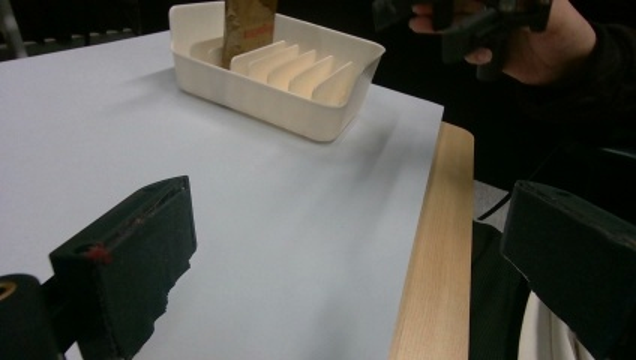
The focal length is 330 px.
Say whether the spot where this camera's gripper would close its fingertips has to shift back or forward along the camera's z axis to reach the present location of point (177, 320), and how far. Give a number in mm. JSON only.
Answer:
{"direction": "forward", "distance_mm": 69}

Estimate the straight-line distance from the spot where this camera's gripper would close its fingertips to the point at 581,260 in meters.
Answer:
0.066

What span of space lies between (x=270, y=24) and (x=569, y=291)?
439mm

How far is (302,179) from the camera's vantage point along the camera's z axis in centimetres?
31.0

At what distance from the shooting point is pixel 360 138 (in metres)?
0.399

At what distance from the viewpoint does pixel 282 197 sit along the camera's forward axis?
0.284 metres

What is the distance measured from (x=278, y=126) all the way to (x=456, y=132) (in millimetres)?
302

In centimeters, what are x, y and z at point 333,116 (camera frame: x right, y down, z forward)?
(1.6, -6.7, 34.0)

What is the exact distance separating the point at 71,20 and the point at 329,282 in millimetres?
2565

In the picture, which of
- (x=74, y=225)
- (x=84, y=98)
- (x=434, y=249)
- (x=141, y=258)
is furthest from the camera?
(x=84, y=98)

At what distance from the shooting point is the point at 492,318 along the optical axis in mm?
271

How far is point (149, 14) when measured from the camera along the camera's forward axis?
1377 mm

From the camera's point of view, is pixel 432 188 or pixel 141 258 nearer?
pixel 141 258

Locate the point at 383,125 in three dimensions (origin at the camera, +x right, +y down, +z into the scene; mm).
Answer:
(88, -75, 442)

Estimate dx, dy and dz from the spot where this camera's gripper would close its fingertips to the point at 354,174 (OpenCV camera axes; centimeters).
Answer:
(2.8, -1.3, 21.9)

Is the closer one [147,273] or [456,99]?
[147,273]

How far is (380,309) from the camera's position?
213 millimetres

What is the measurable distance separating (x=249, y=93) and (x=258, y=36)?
10.5 cm

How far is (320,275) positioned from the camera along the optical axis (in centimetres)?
22.6

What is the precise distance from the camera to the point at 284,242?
0.243m

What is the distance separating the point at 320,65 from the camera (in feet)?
1.290

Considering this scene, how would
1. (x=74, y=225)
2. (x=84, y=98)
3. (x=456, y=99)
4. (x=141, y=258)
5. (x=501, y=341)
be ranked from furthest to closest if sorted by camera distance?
(x=456, y=99)
(x=84, y=98)
(x=501, y=341)
(x=74, y=225)
(x=141, y=258)

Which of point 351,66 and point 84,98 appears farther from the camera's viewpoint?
point 351,66

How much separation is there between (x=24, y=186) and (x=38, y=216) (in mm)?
37

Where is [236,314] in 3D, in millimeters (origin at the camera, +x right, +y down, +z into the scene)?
(-48, 79, 192)

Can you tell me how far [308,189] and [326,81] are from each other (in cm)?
13.0

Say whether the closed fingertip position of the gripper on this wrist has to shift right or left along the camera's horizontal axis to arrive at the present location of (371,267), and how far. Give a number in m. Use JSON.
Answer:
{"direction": "right", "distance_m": 0.030}
